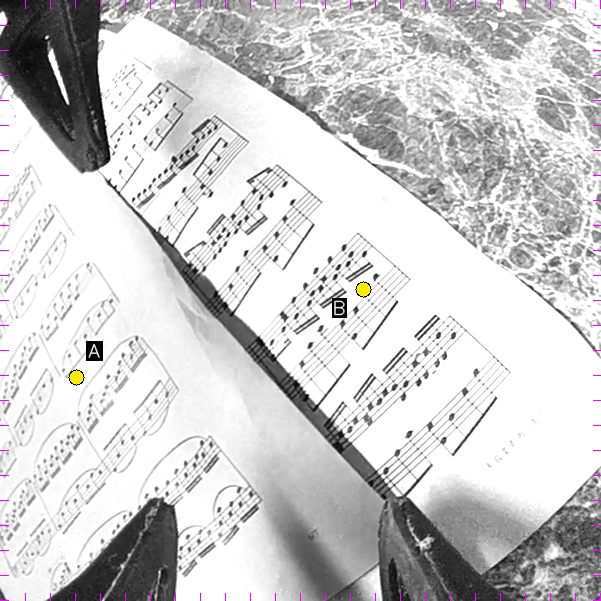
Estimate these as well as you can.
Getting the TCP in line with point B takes 26 mm right and 36 mm up.
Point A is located 109 mm from the end effector's fingertips.
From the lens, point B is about 127 mm away.
